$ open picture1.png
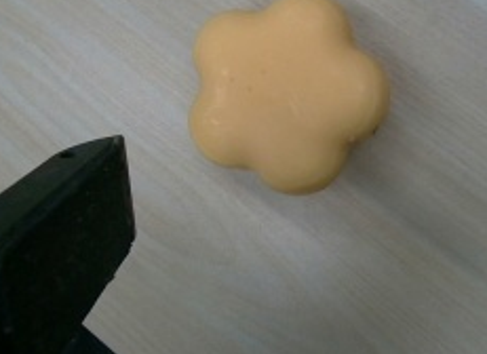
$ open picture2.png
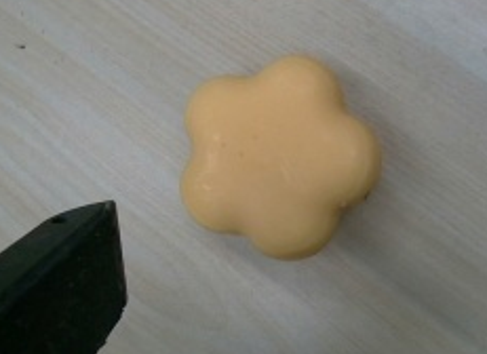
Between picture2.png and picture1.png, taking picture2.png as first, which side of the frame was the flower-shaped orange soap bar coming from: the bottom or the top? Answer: The bottom.
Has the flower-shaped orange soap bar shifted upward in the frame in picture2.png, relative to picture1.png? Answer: No.
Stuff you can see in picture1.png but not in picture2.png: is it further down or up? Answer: Down.
